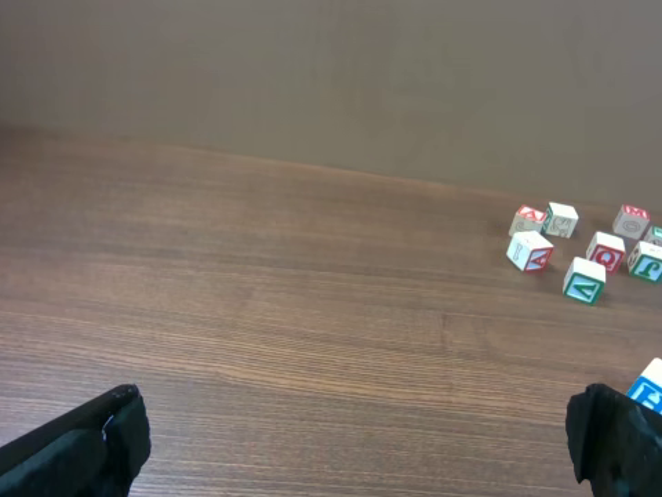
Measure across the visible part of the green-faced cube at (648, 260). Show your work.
True size ≈ 3.7 cm
Edge pixels: (643, 277), (654, 245)
Size in the image = √((654 - 643)² + (277 - 245)²) = 34 px
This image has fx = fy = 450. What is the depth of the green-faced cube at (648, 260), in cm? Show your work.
Distance = focal length × true size / size in the image = 450 × 3.7 / 34 = 49.0 cm
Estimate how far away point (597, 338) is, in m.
0.39
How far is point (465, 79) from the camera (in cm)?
54.6
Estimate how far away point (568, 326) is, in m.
0.39
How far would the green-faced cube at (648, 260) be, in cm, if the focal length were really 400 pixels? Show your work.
Distance = focal length × true size / size in the image = 400 × 3.7 / 34 = 43.5 cm
